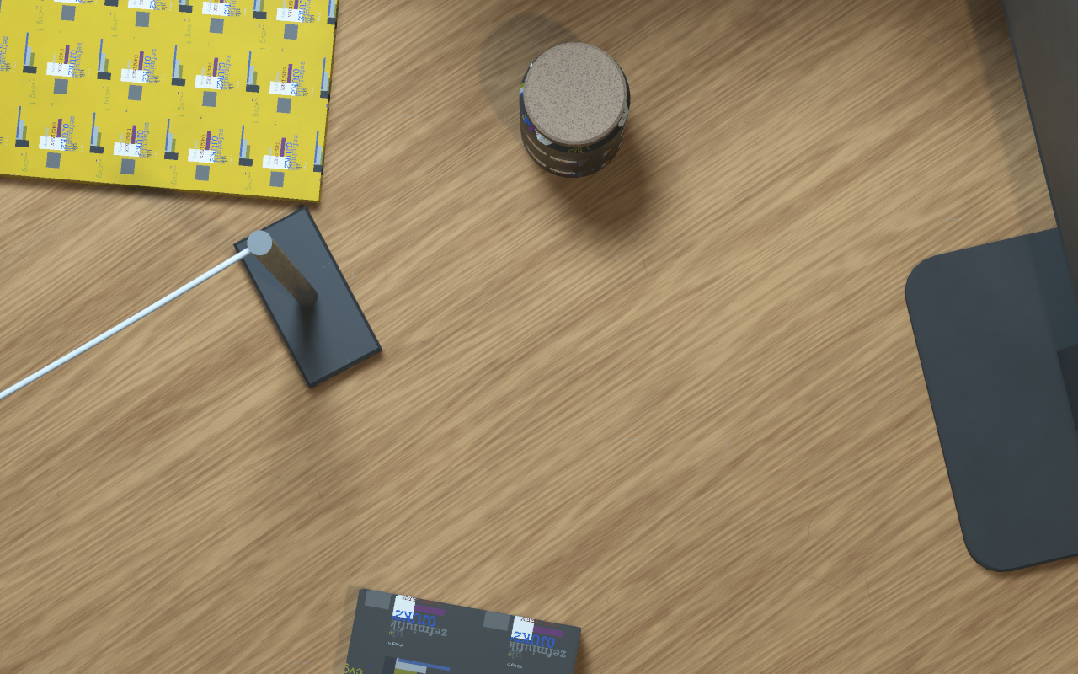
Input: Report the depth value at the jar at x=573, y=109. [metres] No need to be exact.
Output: I'd say 1.7 m.
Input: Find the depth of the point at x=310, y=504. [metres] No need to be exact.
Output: Looks like 1.8 m.
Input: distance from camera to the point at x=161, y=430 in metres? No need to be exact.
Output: The point at x=161, y=430 sits about 1.8 m away.
